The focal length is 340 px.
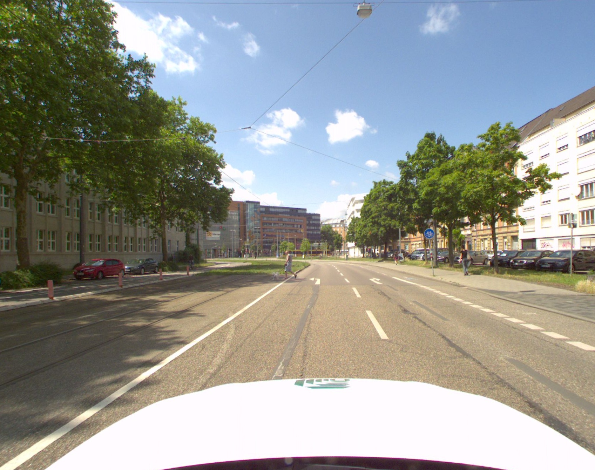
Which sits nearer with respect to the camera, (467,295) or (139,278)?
(467,295)

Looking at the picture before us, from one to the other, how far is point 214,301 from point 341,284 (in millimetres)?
6877

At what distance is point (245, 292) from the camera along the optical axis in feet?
45.3

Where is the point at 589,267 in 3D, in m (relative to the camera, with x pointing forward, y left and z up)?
(18.80, -17.09, -1.91)

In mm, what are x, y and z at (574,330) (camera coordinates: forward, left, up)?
(6411, -5555, -1889)

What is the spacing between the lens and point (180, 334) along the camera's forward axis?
6.68 meters

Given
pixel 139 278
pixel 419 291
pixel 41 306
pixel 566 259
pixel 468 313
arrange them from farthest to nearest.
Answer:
pixel 139 278, pixel 566 259, pixel 419 291, pixel 41 306, pixel 468 313

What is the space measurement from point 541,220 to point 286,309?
4254 cm

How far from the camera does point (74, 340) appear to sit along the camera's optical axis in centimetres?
660

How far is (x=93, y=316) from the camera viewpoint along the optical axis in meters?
8.99

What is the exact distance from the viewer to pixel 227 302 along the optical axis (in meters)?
11.1

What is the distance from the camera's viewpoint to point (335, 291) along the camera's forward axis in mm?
13269

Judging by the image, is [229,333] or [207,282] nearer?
[229,333]

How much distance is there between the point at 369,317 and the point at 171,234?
5521 cm

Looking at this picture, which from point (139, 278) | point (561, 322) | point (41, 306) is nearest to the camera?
point (561, 322)

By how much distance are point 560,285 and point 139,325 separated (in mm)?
14978

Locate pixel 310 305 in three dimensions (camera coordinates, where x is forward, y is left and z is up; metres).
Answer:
(9.89, -0.40, -2.06)

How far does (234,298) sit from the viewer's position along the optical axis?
39.3 ft

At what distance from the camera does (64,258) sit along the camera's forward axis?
35.0 meters

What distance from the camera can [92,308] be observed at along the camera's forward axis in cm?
1075

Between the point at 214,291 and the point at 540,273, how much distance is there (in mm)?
16854

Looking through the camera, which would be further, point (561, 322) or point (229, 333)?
point (561, 322)

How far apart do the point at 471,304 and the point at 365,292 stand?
397 centimetres
